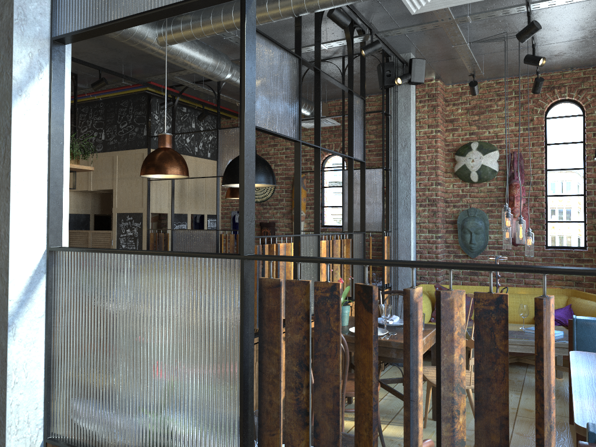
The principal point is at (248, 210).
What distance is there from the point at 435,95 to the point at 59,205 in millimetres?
5767

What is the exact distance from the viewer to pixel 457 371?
1006 millimetres

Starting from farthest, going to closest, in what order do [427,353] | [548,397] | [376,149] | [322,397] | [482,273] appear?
[376,149] → [482,273] → [427,353] → [322,397] → [548,397]

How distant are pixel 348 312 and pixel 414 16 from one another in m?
2.63

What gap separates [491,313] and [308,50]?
4.41 m

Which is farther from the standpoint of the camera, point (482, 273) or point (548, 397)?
point (482, 273)

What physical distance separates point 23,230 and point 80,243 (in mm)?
6385

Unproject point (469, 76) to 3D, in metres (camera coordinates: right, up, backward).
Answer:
(2.48, 1.51, -5.77)

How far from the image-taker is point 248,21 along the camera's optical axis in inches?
49.6

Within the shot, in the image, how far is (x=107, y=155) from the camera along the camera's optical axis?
7.38m

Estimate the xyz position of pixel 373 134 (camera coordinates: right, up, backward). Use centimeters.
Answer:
(174, 106, -718)

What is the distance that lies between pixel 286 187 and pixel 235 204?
0.95 metres

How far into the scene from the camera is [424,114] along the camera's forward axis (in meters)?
6.48

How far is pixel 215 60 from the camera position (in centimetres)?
473

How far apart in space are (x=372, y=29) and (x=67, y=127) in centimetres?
336

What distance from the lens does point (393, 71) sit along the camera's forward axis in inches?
213

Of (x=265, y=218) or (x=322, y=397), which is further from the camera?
(x=265, y=218)

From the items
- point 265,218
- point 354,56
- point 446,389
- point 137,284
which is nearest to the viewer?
point 446,389

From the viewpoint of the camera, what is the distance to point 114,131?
7.35 m

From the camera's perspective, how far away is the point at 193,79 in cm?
648

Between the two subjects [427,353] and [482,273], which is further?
[482,273]

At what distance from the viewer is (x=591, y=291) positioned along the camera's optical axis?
582cm

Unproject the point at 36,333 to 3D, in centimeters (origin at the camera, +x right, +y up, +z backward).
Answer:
(-65, -38, -158)
